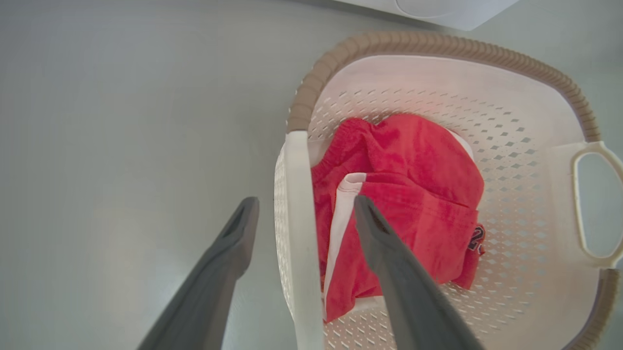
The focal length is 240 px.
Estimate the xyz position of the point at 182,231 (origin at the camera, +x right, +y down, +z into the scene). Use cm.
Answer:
(-12.2, 6.1, 22.7)

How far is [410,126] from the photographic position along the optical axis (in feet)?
0.721

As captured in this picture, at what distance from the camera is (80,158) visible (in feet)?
0.699

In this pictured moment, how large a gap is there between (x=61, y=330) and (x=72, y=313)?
0.63 inches

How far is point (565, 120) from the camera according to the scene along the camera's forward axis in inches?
8.03

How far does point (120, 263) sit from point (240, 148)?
15.1cm

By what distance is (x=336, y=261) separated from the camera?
0.205 m

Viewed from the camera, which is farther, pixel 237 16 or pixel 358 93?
pixel 237 16

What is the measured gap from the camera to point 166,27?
245mm

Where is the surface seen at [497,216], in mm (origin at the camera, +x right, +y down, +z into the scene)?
(221, 56, 270)

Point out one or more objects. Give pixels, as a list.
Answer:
- basket (438, 42)
- red garment (413, 165)

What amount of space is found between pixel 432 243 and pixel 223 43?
0.298 m

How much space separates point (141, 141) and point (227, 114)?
0.086m

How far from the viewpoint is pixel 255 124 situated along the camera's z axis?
26.2 centimetres

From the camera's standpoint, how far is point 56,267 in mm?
194

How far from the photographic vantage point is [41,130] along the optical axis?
207 millimetres

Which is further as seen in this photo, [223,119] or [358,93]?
[223,119]
